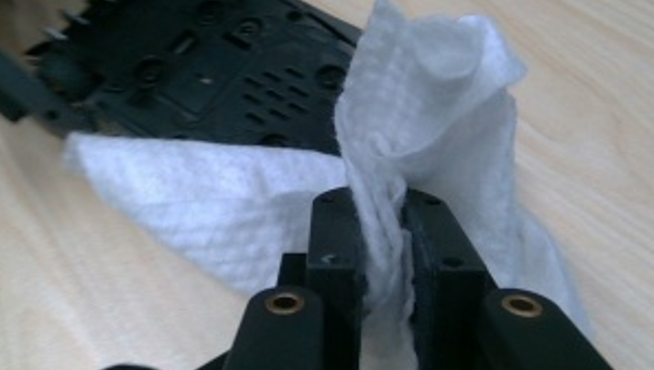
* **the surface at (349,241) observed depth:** 0.079 m
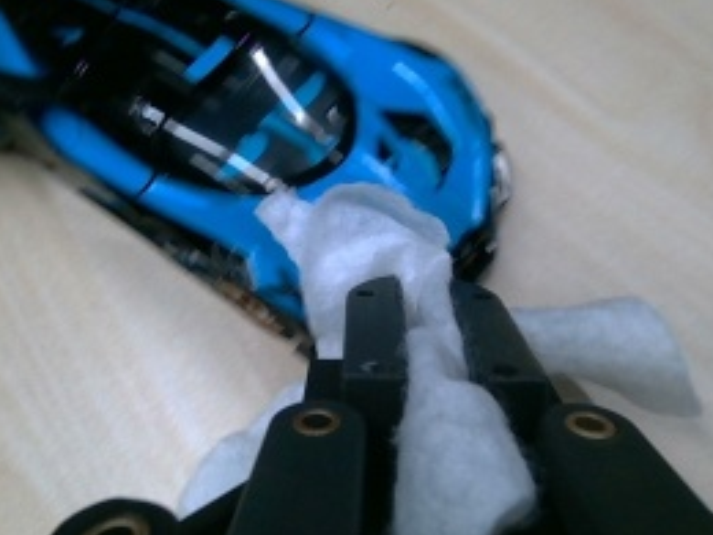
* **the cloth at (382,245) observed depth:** 0.096 m
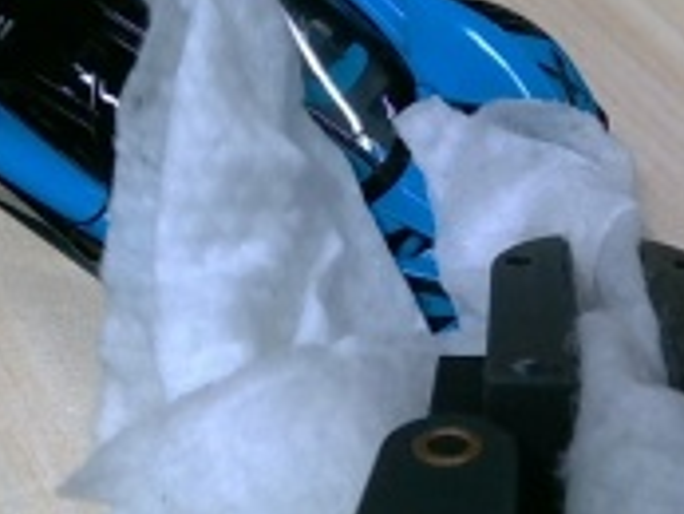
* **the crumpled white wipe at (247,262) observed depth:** 0.102 m
